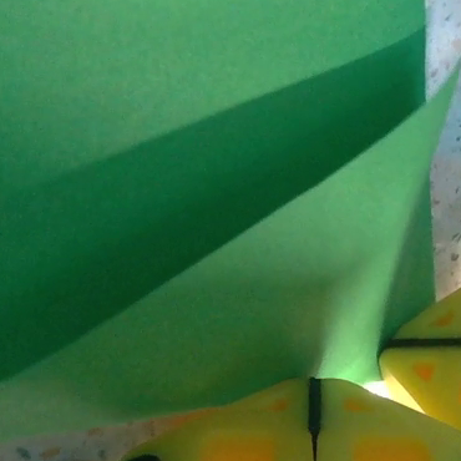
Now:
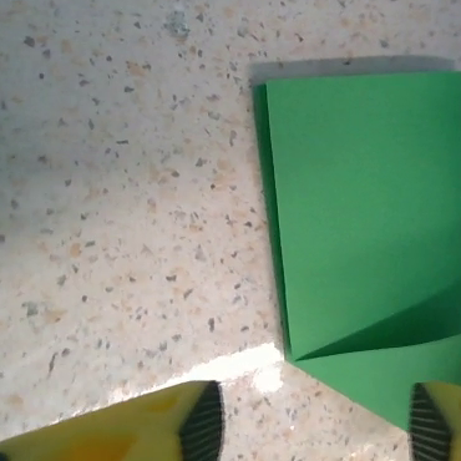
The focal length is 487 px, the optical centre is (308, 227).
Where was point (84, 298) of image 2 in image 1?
out of view
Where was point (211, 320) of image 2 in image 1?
out of view
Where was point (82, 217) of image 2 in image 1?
out of view
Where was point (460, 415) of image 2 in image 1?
on the gripper
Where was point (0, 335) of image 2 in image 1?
out of view
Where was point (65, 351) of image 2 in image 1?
out of view
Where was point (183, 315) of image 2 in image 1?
out of view
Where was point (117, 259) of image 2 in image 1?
out of view
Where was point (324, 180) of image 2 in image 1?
out of view
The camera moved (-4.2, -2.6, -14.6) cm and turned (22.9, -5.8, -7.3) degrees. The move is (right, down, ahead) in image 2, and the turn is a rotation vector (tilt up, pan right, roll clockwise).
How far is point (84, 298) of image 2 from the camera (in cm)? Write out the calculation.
In image 1: out of view, so can't triangulate
Depth ≈ 13.9 cm
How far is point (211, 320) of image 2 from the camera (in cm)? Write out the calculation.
In image 1: out of view, so can't triangulate
Depth ≈ 16.3 cm
